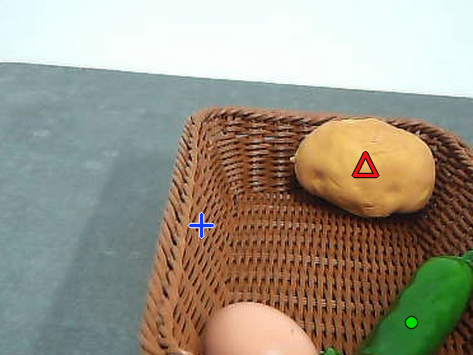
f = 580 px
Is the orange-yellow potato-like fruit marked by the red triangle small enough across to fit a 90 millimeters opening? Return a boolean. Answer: true
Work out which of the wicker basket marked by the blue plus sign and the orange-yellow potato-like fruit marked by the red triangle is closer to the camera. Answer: the wicker basket
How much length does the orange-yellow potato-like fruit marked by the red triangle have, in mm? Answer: 91 millimeters
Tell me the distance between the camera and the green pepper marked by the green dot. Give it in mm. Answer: 272 millimeters
